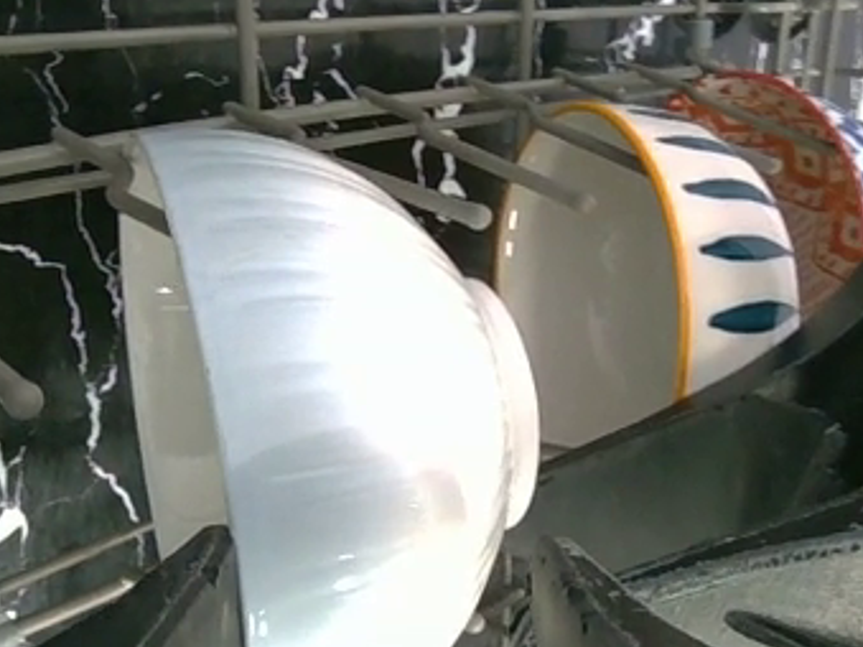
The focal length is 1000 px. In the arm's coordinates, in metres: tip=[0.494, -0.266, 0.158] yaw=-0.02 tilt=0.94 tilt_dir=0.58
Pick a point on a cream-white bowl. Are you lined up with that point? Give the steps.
Cream-white bowl: at (337, 398)
Going straight down, the gripper lands at: (384, 536)
Error right in the picture ≈ -0.002 m
Error up in the picture ≈ 0.022 m
Picture right, in the arm's axes = (cos(yaw), sin(yaw)) = (cos(-0.02), sin(-0.02)) = (1.000, -0.020)
Picture up, in the arm's axes = (-sin(yaw), cos(yaw)) = (0.020, 1.000)
Move = error right · picture right + error up · picture up = -0.002 · (1.000, -0.020) + 0.022 · (0.020, 1.000) = (-0.002, 0.022) m
Goal = tip + move = (0.494, -0.266) + (-0.002, 0.022) = (0.492, -0.244) m
Length of the move = √((-0.002)² + 0.022²) = 0.022 m
Lined up (within 0.02 m)? 0.022 ≥ 0.02, so no
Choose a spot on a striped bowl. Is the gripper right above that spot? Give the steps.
Striped bowl: at (708, 304)
Going straight down, the gripper lands at: (384, 536)
Error right in the picture ≈ 0.110 m
Error up in the picture ≈ 0.013 m
Picture right, in the arm's axes = (cos(yaw), sin(yaw)) = (cos(-0.02), sin(-0.02)) = (1.000, -0.020)
Picture up, in the arm's axes = (-sin(yaw), cos(yaw)) = (0.020, 1.000)
Move = error right · picture right + error up · picture up = 0.110 · (1.000, -0.020) + 0.013 · (0.020, 1.000) = (0.110, 0.011) m
Goal = tip + move = (0.494, -0.266) + (0.110, 0.011) = (0.604, -0.255) m
Length of the move = √(0.110² + 0.011²) = 0.111 m
Lined up (within 0.02 m)? 0.111 ≥ 0.02, so no
